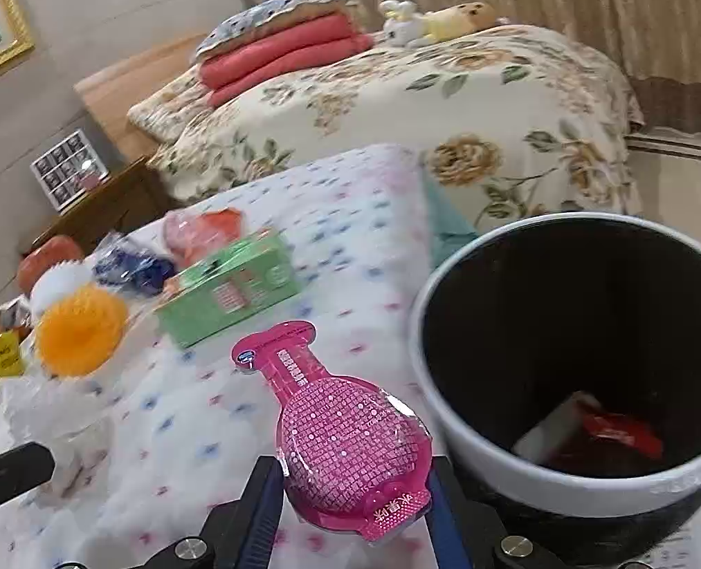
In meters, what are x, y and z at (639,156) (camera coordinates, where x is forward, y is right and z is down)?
(1.253, 1.038, -0.517)

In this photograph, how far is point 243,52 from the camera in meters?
1.290

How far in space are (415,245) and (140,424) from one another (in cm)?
21.0

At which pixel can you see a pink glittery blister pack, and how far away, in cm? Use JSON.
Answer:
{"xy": [350, 444], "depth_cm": 11.4}

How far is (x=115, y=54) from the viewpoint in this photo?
153.6 centimetres

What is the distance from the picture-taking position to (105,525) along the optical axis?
15.4 cm

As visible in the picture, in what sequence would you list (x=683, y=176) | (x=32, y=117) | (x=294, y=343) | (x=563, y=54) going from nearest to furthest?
1. (x=294, y=343)
2. (x=563, y=54)
3. (x=683, y=176)
4. (x=32, y=117)

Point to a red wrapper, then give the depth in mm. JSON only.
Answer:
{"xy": [614, 428], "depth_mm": 247}

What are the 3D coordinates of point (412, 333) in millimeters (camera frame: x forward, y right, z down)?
(213, 31, 24)

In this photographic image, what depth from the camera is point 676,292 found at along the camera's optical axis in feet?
0.728

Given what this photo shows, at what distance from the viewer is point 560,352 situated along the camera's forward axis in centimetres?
29.8

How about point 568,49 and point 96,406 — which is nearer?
point 96,406

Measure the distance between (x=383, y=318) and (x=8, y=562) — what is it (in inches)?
10.49

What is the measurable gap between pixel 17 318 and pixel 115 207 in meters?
1.038

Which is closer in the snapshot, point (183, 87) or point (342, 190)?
point (342, 190)

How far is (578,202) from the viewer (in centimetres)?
71.9

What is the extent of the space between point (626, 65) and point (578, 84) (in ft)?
3.434

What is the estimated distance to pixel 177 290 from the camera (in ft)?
0.843

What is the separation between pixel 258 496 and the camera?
91 mm

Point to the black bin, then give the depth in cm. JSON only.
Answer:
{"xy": [603, 494], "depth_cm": 12.2}
